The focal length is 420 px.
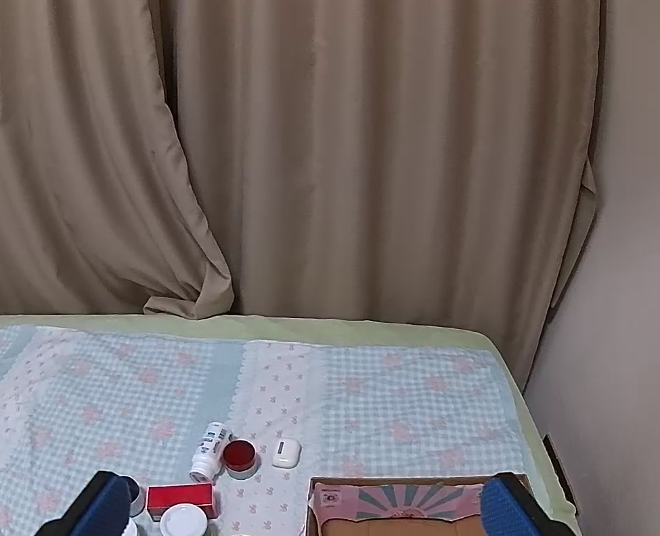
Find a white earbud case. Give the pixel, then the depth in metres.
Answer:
[286,452], 0.632 metres

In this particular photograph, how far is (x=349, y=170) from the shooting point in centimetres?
90.6

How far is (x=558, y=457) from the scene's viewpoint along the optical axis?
2.729 feet

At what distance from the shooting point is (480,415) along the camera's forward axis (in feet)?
2.38

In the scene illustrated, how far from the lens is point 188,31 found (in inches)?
30.95

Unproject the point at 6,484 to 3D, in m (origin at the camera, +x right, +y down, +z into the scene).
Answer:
(-0.580, 0.350, 0.490)

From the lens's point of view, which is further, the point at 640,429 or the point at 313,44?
the point at 313,44

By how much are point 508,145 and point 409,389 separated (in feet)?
1.87

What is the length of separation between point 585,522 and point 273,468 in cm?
70.6

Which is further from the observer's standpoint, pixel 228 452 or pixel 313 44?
pixel 313 44

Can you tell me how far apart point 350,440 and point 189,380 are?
35.3cm

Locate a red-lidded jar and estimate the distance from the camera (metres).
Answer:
[239,457], 0.593 metres

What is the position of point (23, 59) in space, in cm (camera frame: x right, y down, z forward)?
(-78.5, -63.1, 78.6)

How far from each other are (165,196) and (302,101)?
384 mm

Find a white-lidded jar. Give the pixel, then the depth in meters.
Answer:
[185, 528], 0.451 meters

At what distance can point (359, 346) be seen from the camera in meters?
0.91

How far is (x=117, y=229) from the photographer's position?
954mm

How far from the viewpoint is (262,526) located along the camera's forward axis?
0.51 meters

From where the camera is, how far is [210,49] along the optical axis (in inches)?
32.50

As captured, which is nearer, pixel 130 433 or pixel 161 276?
pixel 130 433
